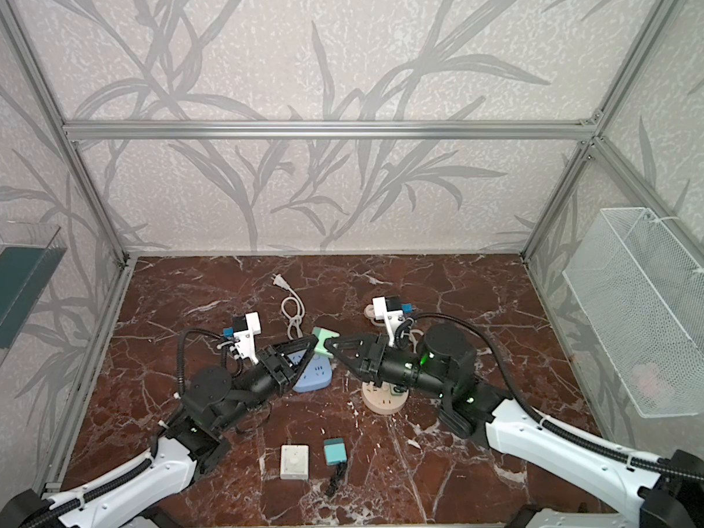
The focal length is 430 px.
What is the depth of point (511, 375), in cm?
99.6
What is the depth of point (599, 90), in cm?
91.8
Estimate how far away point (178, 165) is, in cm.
105.7
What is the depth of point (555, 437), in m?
0.51
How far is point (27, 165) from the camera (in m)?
0.88
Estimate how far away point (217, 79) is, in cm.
90.3
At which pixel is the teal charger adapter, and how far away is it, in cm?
(335, 449), 86.6 cm
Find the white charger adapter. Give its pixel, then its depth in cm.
(294, 461), 84.0 cm
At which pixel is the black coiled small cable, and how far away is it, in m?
(341, 467), 0.842 m
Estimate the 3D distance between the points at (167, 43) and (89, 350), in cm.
74.3
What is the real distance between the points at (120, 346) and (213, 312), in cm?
23.6
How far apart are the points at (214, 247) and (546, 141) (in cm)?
91.5
